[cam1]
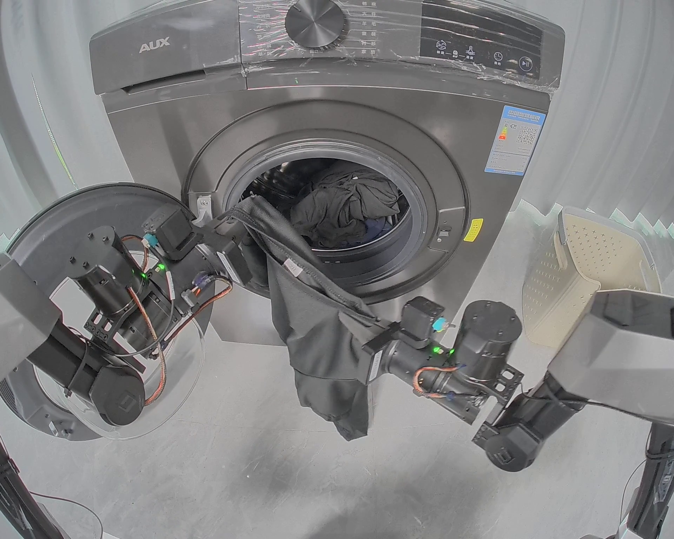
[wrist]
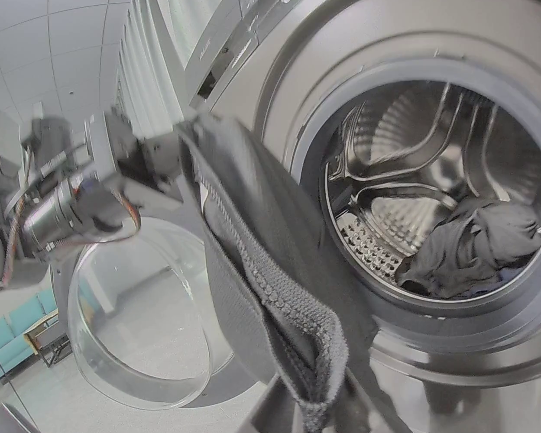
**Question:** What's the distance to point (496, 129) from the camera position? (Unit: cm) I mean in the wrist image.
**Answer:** 25.6 cm

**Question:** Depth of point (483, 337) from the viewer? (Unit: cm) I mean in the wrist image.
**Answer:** 15.1 cm

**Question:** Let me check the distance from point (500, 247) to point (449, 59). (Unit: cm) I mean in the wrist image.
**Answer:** 26.9 cm

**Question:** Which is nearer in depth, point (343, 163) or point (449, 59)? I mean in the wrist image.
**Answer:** Point (449, 59)

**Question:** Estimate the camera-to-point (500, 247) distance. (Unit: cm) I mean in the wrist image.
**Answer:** 21.1 cm

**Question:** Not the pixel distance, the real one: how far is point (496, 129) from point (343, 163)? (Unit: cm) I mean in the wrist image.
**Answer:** 35.4 cm

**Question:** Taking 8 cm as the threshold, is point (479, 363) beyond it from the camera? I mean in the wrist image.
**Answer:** Yes

